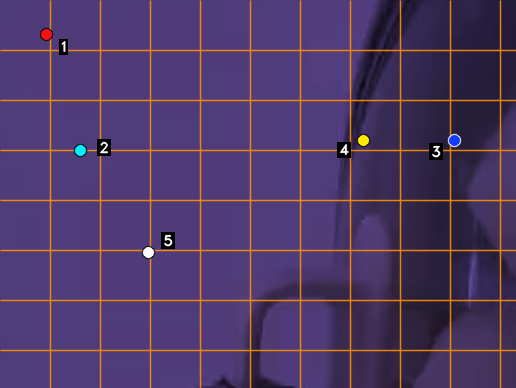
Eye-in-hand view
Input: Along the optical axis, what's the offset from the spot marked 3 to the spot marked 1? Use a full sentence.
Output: The extra depth of the spot marked 1 over the spot marked 3 is 189 mm.
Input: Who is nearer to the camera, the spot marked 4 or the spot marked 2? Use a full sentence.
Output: Of the spot marked 4 and the spot marked 2, the camera is closer to the spot marked 4.
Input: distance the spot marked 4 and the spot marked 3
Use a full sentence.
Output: The vector from the spot marked 4 to the spot marked 3 has a length of 40 mm.
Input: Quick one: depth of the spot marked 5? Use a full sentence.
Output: From where the picture was taken, the spot marked 5 is about 484 mm away.
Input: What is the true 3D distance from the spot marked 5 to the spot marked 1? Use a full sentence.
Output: In the real scene, the spot marked 5 and the spot marked 1 are separated by 185 mm, point to point.
